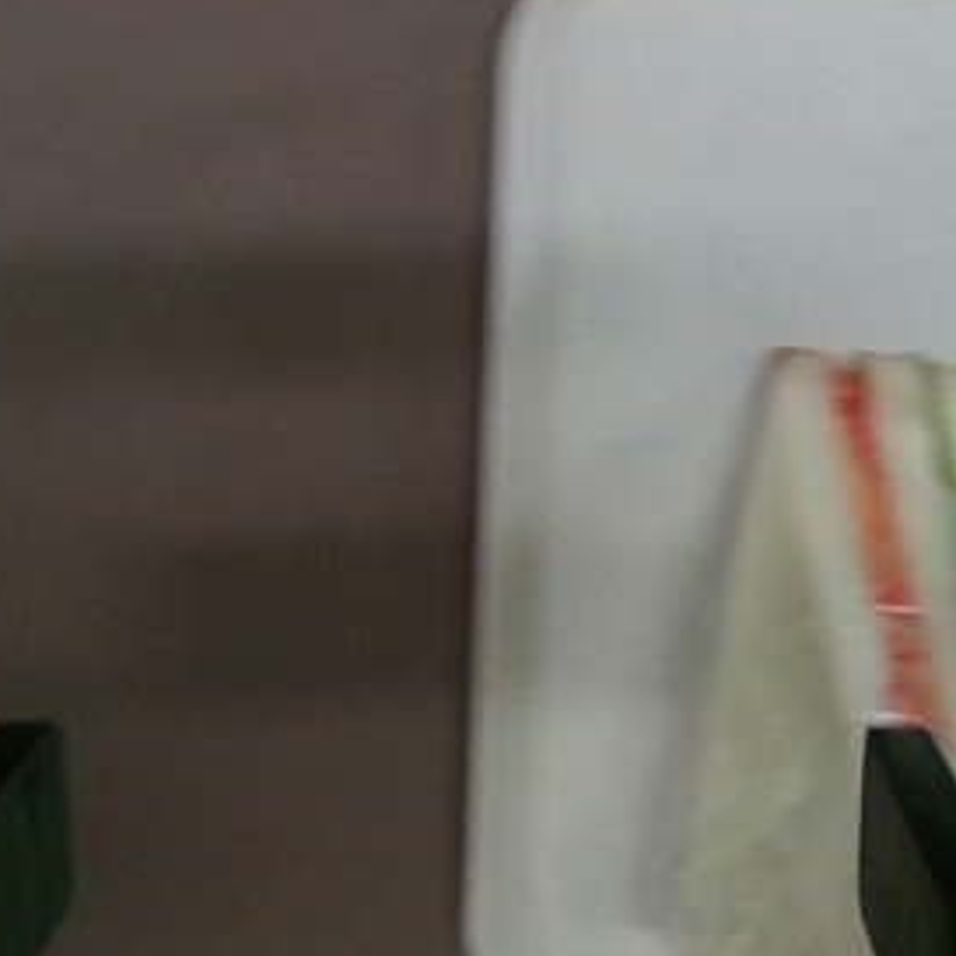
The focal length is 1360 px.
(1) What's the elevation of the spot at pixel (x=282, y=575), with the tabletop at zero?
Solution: About 0.0 cm
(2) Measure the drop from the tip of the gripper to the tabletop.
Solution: About 15.4 cm
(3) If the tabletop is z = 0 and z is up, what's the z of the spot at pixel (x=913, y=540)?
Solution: About 3.3 cm
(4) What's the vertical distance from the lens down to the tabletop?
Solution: About 30.8 cm
